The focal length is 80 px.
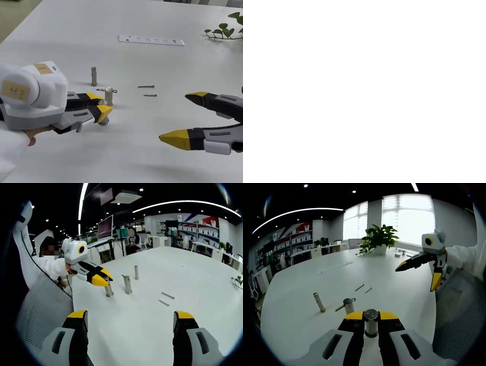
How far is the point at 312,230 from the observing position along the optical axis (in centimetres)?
333.8

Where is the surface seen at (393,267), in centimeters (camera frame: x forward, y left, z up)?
(52.8, -15.8, 5.7)

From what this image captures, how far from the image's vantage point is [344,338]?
0.049 meters

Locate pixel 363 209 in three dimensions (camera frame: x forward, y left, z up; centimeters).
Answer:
(258.1, 27.4, 285.7)

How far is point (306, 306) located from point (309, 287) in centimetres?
11.9

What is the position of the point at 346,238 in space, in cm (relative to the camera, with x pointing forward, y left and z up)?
(375.5, 120.3, 196.2)

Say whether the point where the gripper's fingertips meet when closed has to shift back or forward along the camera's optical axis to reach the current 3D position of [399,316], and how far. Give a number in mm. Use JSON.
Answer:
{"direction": "forward", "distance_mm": 75}

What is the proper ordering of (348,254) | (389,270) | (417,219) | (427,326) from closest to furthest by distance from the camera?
(427,326) → (389,270) → (348,254) → (417,219)

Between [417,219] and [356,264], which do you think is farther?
[417,219]

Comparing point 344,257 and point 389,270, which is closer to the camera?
point 389,270

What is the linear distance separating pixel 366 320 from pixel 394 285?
25.4cm

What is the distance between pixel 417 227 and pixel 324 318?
267.9cm

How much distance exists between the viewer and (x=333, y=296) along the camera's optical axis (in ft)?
0.840

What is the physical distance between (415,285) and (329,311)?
0.366 metres

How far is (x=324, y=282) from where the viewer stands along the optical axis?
0.336m

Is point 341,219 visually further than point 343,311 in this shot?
Yes

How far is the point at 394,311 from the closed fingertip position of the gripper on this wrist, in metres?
0.122

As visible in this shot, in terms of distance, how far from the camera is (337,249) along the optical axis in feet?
10.378

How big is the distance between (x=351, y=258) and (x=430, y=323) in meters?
0.745

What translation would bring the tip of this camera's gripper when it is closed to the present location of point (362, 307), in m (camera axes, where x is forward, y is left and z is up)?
(0.108, 0.025, -0.031)

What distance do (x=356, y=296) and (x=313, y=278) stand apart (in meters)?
0.277

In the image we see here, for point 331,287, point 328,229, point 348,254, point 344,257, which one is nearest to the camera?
point 331,287

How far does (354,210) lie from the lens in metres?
2.865

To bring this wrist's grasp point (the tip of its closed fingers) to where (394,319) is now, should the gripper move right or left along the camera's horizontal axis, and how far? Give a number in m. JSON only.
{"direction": "right", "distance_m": 0.024}

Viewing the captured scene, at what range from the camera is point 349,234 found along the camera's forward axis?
3.544 m

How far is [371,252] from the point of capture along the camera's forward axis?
985mm

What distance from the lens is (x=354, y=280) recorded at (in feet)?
1.196
